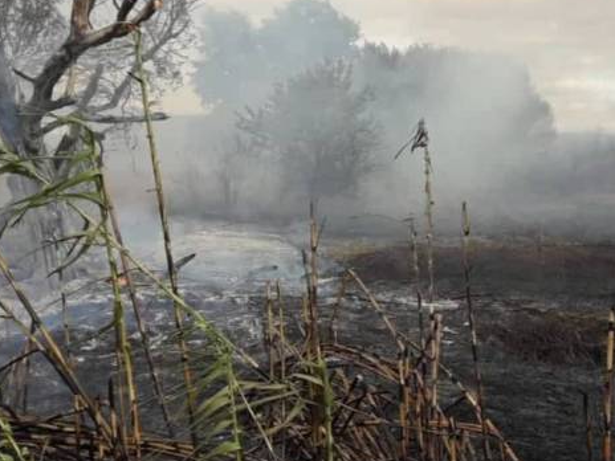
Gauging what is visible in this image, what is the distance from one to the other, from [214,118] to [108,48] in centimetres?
2375

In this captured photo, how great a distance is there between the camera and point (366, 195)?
106ft

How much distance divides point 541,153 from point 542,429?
125 feet

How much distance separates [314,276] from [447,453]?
144 cm

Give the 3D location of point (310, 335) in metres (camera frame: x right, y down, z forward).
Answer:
(0.02, 0.48, 4.33)

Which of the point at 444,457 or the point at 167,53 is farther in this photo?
the point at 167,53

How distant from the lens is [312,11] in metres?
40.8

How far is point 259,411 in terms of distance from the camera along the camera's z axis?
18.1ft

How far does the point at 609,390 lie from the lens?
14.4 feet

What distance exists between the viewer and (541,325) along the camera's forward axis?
10635 mm

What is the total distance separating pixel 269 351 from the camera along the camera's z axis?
15.4 ft

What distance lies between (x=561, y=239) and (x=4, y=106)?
38.9ft

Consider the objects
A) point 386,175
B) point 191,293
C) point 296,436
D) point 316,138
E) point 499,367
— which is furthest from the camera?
point 386,175

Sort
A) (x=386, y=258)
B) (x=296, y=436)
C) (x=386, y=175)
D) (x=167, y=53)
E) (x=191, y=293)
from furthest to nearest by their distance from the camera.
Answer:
(x=386, y=175), (x=167, y=53), (x=386, y=258), (x=191, y=293), (x=296, y=436)

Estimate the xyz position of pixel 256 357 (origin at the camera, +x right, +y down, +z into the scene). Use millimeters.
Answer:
(-469, 1177, 8839)

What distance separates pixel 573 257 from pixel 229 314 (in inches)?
280

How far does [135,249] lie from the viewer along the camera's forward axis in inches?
705

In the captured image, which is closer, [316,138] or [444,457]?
[444,457]

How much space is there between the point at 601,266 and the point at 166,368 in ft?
30.1

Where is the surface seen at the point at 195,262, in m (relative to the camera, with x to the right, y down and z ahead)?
(-1.91, 0.55, 16.28)

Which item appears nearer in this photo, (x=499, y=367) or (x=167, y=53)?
(x=499, y=367)

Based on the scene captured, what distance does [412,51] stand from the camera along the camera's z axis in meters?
40.9

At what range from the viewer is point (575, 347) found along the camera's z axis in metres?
9.66
